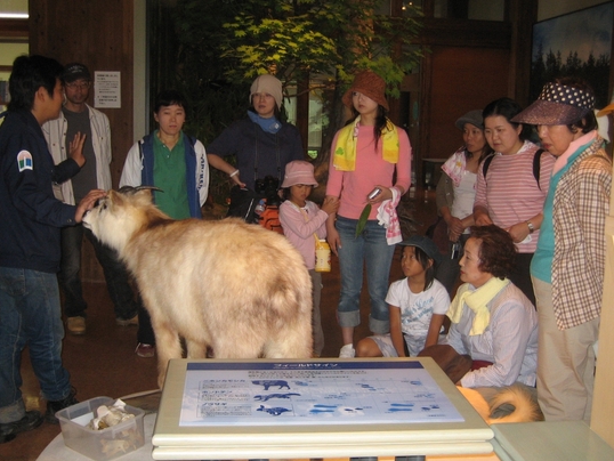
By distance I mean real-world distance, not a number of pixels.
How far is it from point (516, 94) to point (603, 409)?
1484cm

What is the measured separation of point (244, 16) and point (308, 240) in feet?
18.1

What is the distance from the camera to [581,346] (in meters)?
3.24

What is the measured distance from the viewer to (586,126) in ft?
10.9

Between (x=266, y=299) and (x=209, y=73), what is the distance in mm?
7946

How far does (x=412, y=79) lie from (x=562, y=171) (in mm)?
14911

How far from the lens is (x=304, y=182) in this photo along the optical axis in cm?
464

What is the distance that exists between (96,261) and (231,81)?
133 inches

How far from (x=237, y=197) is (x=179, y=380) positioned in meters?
3.00

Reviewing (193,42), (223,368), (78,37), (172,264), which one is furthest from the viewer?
(193,42)

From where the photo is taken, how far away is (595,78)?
1228cm

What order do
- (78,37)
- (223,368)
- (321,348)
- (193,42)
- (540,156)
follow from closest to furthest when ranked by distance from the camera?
(223,368) < (540,156) < (321,348) < (78,37) < (193,42)

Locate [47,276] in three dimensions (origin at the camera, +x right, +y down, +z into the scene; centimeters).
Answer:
(-148, 26, 375)

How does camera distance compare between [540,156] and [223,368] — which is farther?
[540,156]

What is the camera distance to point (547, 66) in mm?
14365

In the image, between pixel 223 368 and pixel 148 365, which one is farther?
pixel 148 365

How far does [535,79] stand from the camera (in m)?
15.0

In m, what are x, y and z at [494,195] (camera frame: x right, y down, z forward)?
(1.23, -0.23, 4.32)

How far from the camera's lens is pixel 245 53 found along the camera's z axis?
28.0ft

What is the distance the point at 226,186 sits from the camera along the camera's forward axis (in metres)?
9.89

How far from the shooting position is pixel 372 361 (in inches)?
87.2

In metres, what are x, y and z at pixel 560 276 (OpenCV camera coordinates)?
(1.20, 0.22, 3.13)

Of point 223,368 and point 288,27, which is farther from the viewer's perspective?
point 288,27
